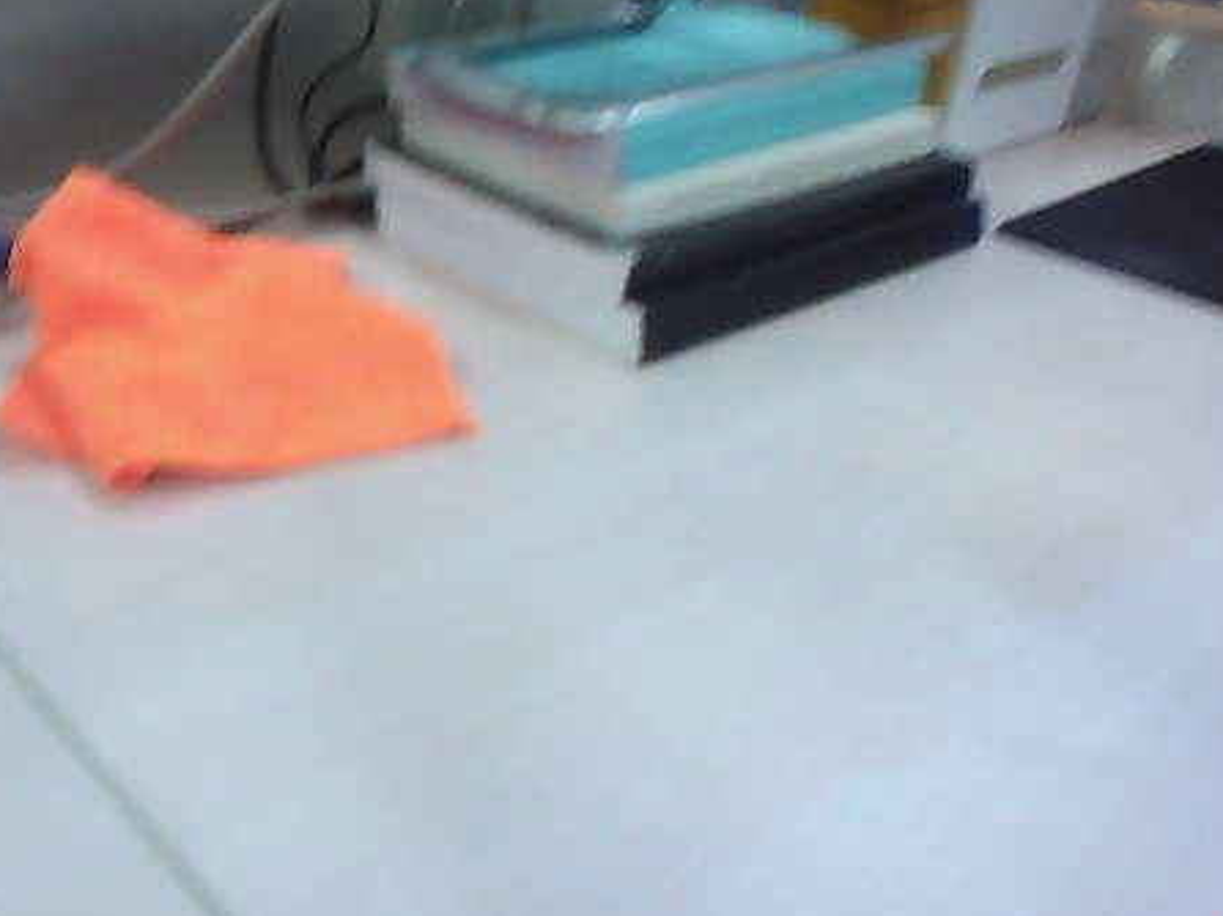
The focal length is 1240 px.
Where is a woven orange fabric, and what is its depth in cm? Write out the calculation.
Pixel: (198, 352)
Edges: (34, 305), (426, 438)
Apparent span = √((426 - 34)² + (438 - 305)²) = 414 px
Real span ≈ 17.6 cm
Distance = focal length · real span / apparent span = 1240 · 17.6 / 414 = 52.7 cm
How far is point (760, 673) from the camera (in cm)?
40.5
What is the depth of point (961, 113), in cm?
85.1
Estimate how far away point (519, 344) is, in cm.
60.5
